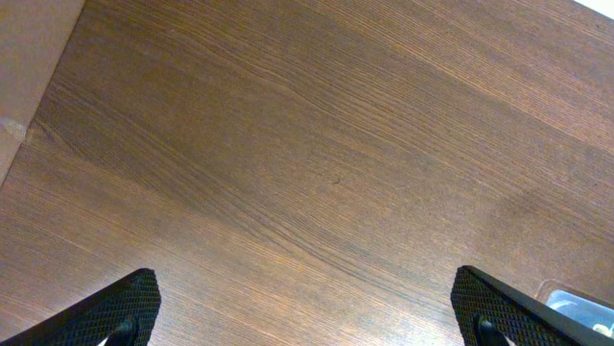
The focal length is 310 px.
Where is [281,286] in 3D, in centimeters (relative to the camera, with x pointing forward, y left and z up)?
(37.1, 3.2, -13.4)

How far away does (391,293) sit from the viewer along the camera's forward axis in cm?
37.4

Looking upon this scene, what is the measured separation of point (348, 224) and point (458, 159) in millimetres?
154

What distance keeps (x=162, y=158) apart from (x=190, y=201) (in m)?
0.061

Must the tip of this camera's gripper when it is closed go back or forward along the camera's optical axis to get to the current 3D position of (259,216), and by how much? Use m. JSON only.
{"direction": "forward", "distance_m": 0.274}

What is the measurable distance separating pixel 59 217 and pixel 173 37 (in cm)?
25.2

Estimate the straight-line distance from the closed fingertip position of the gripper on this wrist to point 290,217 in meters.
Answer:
0.276

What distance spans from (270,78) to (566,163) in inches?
14.77

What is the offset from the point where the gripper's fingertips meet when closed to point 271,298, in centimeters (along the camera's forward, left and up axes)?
(27.5, 4.3, -11.5)

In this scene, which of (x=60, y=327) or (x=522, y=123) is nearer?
(x=60, y=327)

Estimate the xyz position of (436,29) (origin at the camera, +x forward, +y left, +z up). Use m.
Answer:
(0.372, -0.153, 0.174)

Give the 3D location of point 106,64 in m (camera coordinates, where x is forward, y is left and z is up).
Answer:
(0.364, 0.239, 0.128)

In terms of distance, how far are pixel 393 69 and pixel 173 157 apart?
282mm

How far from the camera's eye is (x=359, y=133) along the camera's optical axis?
1.218 feet

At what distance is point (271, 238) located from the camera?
0.370 metres

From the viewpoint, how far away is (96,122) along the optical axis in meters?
0.364

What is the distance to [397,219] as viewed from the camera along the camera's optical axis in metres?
0.373

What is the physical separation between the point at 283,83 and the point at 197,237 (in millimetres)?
209

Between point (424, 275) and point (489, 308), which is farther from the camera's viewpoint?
point (424, 275)

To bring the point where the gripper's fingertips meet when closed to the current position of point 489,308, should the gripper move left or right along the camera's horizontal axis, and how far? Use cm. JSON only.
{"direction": "right", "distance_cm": 4.6}

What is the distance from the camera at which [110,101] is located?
36.4cm

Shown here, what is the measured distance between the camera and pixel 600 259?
0.379m

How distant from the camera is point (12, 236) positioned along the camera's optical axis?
1.190 feet

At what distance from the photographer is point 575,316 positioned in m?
0.375

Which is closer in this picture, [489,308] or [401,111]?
[489,308]
